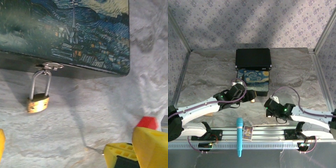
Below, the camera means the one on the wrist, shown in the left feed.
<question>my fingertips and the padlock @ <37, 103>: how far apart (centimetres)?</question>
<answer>I estimate 9.9 centimetres.</answer>
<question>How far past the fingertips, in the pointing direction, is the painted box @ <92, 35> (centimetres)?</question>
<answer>About 9.9 centimetres, forward only.</answer>
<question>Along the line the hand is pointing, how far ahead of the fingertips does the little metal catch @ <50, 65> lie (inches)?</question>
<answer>Roughly 2.5 inches ahead of the tips.</answer>
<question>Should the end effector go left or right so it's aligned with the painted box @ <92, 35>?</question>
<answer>From what I can see, right.</answer>
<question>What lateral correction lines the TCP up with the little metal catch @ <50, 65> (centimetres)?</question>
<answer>1.8 centimetres left to line up with the little metal catch @ <50, 65>.</answer>
